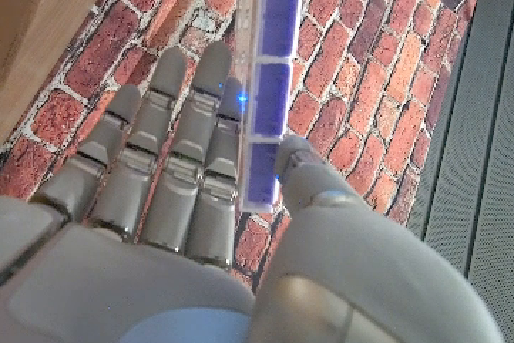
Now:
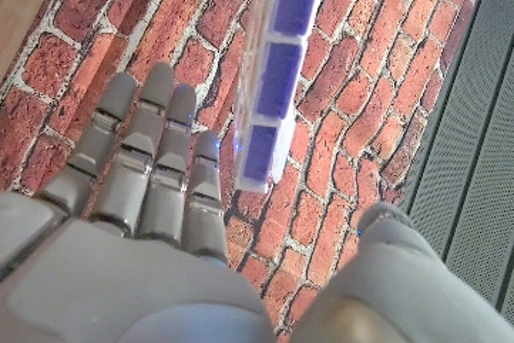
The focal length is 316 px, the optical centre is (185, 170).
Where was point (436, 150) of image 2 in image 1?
[435, 210]
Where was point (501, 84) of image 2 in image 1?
[491, 147]
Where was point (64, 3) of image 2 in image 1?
[75, 64]
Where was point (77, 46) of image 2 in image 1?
[84, 101]
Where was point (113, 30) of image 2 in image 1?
[118, 88]
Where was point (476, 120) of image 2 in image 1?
[471, 177]
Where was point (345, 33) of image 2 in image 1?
[332, 95]
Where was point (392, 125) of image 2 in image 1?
[385, 181]
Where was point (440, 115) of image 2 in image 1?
[436, 177]
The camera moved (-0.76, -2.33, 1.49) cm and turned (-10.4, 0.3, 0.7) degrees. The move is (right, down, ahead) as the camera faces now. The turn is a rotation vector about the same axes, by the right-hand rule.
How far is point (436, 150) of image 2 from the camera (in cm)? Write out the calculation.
Same point in image 1: (435, 210)
Lens distortion: small
Corrected for the turn = (435, 210) rotated by (10.4, -0.3, -0.7) degrees = (431, 149)
Disparity in x = 431 - 436 = -5 px, too small to triangulate
Depth by eye ≈ 147.8 cm
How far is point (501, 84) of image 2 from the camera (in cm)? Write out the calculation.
Same point in image 1: (491, 147)
Lens distortion: small, but non-square pixels can throw off triangulation
Depth by eye ≈ 133.7 cm
